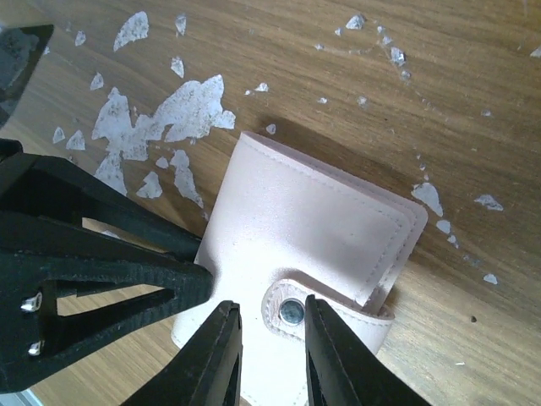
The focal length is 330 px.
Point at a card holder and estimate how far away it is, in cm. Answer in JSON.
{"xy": [299, 228], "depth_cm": 12.3}
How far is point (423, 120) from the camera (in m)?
0.12
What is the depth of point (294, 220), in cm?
12.4
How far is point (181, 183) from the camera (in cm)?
16.6
